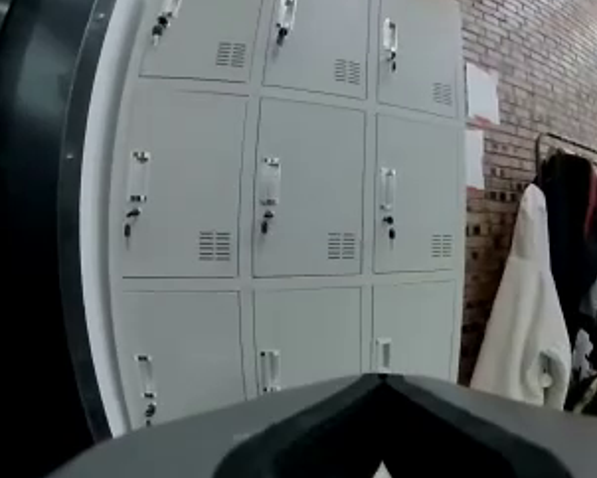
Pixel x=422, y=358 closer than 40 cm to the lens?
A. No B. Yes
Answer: A
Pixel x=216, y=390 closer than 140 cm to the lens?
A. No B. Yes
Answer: B
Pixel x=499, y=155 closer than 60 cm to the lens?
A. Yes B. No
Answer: B
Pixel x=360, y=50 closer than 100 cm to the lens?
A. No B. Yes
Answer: B
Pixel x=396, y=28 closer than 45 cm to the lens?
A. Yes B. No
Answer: B
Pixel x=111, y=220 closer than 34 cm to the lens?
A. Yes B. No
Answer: B
